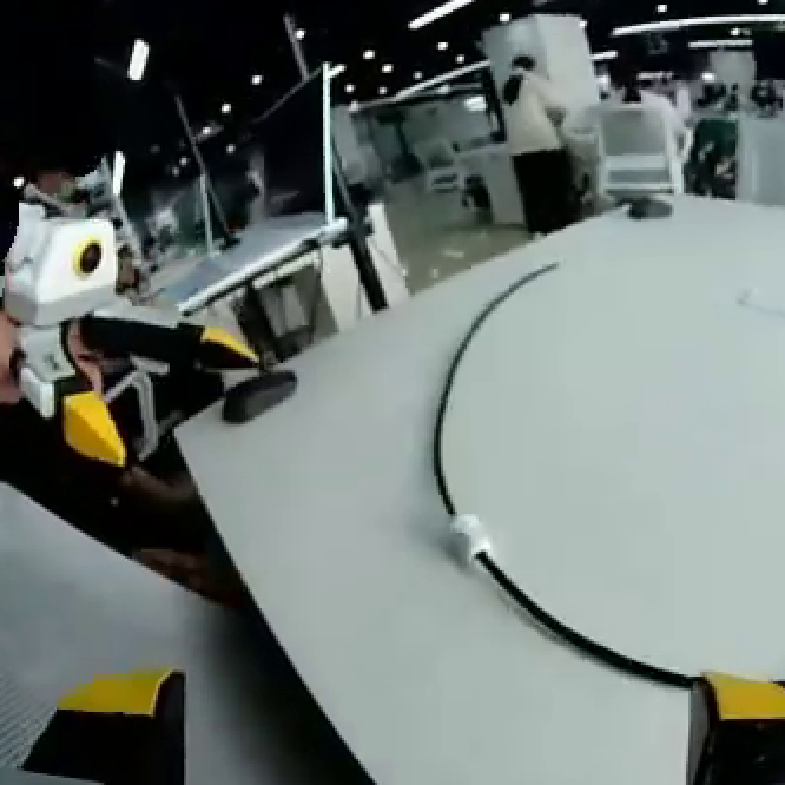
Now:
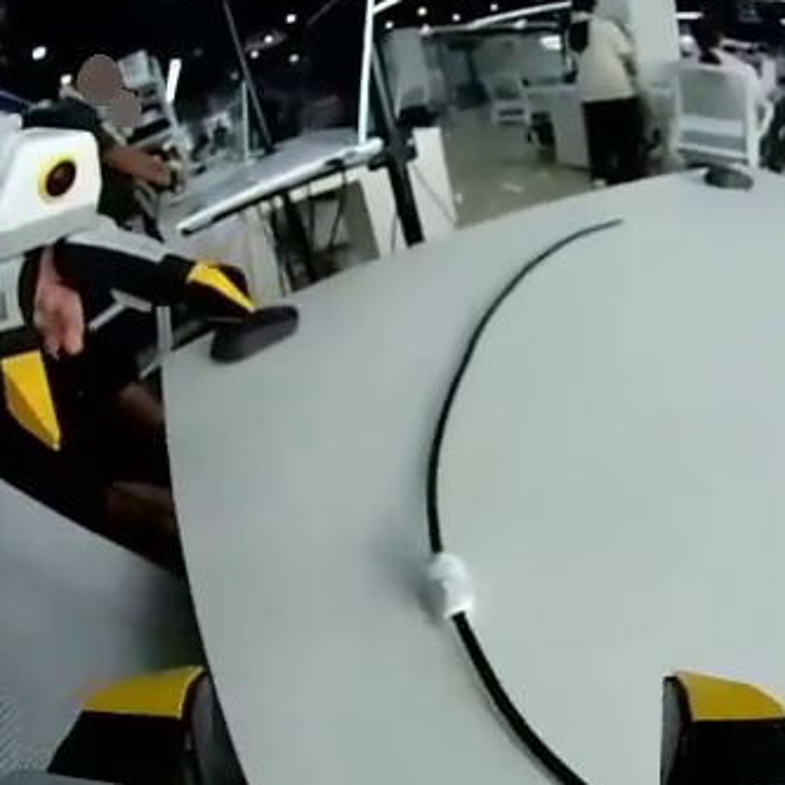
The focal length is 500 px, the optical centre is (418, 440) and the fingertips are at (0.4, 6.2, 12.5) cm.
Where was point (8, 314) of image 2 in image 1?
[60, 367]
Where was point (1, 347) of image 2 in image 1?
[59, 392]
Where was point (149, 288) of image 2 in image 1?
[167, 351]
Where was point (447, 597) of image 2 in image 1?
[470, 543]
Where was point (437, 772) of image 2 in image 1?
[487, 675]
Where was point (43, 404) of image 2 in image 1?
[107, 429]
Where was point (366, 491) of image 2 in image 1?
[385, 491]
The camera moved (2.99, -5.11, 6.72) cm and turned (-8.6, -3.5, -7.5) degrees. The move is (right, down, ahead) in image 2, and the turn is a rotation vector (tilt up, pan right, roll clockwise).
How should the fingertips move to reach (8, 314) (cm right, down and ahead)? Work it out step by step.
Match in image 1: (60, 367)
Lens distortion: too large to triangulate
Estimated depth ≈ 17.3 cm
Right of the camera ≈ -19.6 cm
Down from the camera ≈ -6.0 cm
From the fingertips = (right, down, depth) − fingertips = (-19.6, -6.0, 17.3) − (0.4, 6.2, 12.5) = (-20.0, -12.2, 4.8) cm
If I closed now, would that point be between the fingertips? no
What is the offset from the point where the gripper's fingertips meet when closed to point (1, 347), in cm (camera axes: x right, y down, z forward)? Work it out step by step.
Match in image 1: (59, 392)
Lens distortion: too large to triangulate
Estimated depth ≈ 15.0 cm
Right of the camera ≈ -17.2 cm
Down from the camera ≈ -3.8 cm
From the fingertips = (right, down, depth) − fingertips = (-17.2, -3.8, 15.0) − (0.4, 6.2, 12.5) = (-17.6, -10.0, 2.5) cm
If I closed now, would that point be between the fingertips? no
